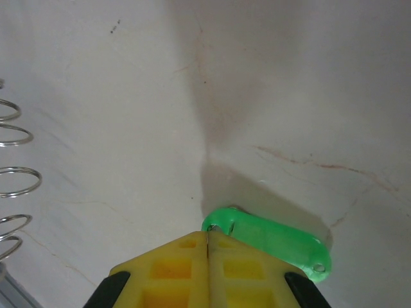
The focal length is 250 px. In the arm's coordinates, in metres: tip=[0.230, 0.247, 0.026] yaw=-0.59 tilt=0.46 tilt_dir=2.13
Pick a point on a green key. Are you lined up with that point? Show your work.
Green key: pixel (273, 244)
Where the gripper would land: (217, 230)
Error right in the picture ≈ 0.022 m
Error up in the picture ≈ 0.001 m
Picture right, in the arm's axes = (cos(yaw), sin(yaw)) = (cos(-0.59), sin(-0.59)) = (0.831, -0.556)
Picture up, in the arm's axes = (-sin(yaw), cos(yaw)) = (0.556, 0.831)
Move = error right × picture right + error up × picture up = 0.022 × (0.831, -0.556) + 0.001 × (0.556, 0.831) = (0.019, -0.011) m
Target = tip + move = (0.230, 0.247) + (0.019, -0.011) = (0.249, 0.236) m
Distance to move = √(0.019² + (-0.011)²) = 0.022 m
Lined up (within 0.02 m)? 0.022 ≥ 0.02, so no
